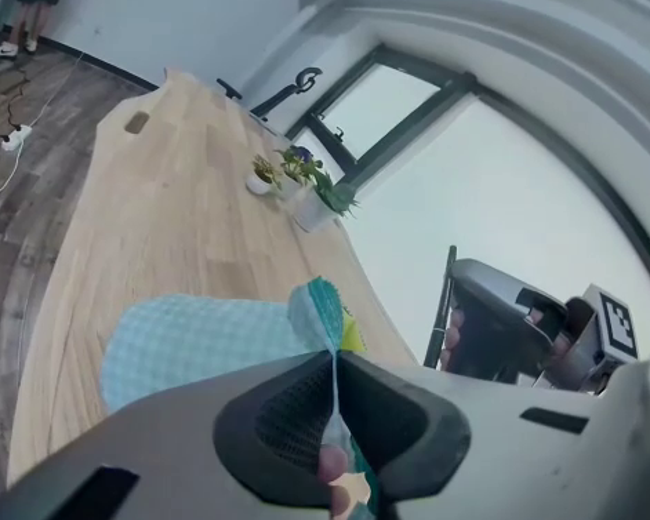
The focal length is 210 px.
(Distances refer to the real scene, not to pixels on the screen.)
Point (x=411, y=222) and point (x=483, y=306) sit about 956 mm from each other.
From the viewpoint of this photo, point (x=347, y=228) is 1255 mm away.
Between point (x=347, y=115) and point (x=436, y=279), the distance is 1372 mm.
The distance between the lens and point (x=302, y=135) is 1657 mm.
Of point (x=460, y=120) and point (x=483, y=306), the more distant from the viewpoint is point (x=460, y=120).
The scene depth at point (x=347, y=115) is 1414 mm.
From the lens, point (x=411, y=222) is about 1015 mm away.
